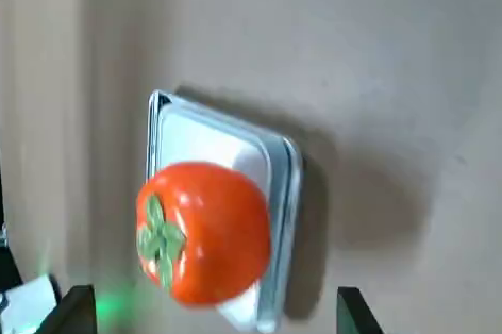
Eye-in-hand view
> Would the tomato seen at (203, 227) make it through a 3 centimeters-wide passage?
No.
